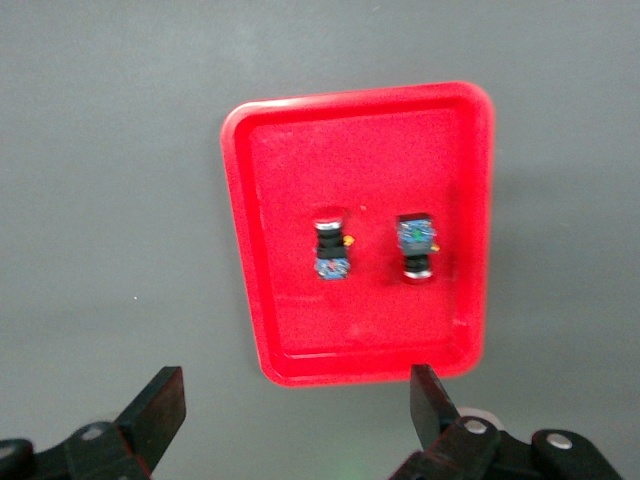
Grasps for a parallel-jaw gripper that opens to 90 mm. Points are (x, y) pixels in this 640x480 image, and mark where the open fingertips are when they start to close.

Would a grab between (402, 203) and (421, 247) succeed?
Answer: No

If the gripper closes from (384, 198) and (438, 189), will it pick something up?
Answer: No

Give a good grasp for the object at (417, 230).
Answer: [[387, 250], [439, 244]]

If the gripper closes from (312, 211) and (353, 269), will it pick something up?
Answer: Yes

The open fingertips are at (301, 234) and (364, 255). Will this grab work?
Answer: Yes

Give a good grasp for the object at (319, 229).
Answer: [[297, 240], [367, 246]]

